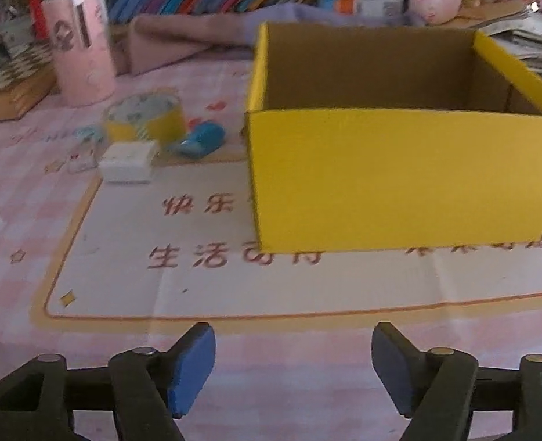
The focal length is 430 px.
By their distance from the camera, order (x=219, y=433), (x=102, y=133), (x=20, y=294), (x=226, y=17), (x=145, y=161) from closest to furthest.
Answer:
(x=219, y=433), (x=20, y=294), (x=145, y=161), (x=102, y=133), (x=226, y=17)

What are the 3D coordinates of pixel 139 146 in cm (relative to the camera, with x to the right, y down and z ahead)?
(-13.2, -7.4, 41.8)

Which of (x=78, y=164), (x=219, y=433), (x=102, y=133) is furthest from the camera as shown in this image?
(x=102, y=133)

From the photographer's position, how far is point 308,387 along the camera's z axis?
249 mm

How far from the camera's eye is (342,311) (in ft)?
0.951

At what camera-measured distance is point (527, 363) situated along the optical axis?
81mm

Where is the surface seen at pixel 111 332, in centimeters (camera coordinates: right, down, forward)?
(-11.3, 7.8, 28.5)

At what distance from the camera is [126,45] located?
25.60 inches

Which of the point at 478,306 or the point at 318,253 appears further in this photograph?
the point at 318,253

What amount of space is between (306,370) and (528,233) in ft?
0.722

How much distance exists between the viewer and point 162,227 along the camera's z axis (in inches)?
14.36

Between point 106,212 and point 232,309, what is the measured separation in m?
0.170

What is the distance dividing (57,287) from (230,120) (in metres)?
0.285

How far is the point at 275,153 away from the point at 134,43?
499 mm

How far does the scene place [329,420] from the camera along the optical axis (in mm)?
232

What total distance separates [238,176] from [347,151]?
0.166m

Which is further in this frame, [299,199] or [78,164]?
[78,164]

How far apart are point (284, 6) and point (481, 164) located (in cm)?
51.0

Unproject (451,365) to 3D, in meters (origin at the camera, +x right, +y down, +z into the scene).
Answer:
(0.040, 0.032, 0.086)

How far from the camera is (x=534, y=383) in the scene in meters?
0.071

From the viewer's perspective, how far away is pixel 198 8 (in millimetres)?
758

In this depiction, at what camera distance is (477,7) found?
66.4 cm

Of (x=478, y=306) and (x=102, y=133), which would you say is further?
(x=102, y=133)
